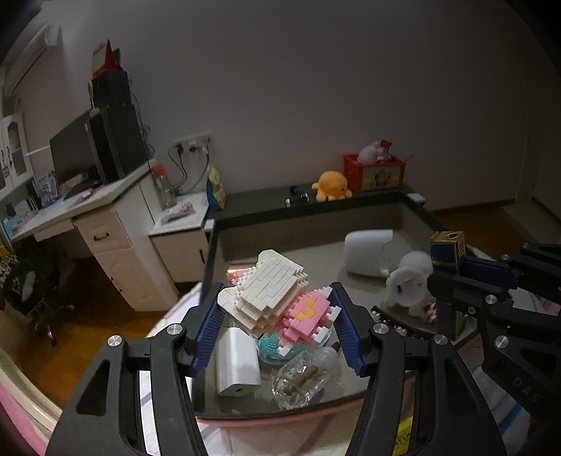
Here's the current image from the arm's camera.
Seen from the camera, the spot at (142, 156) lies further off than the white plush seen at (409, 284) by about 81.2 cm.
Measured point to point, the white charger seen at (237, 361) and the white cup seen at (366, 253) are 16.3 cm apart.
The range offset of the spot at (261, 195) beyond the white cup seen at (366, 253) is 97.6 cm.
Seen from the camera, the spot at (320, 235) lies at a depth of 29.4 cm.
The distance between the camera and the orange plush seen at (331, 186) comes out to 98.8 cm.
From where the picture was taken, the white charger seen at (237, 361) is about 13.2 cm away.
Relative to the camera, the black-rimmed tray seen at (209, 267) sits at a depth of 21.1 cm.
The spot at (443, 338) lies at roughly 5.8 cm from the camera.
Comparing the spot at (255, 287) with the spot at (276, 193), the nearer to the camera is the spot at (255, 287).
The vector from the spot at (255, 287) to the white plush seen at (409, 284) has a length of 15.2 cm.
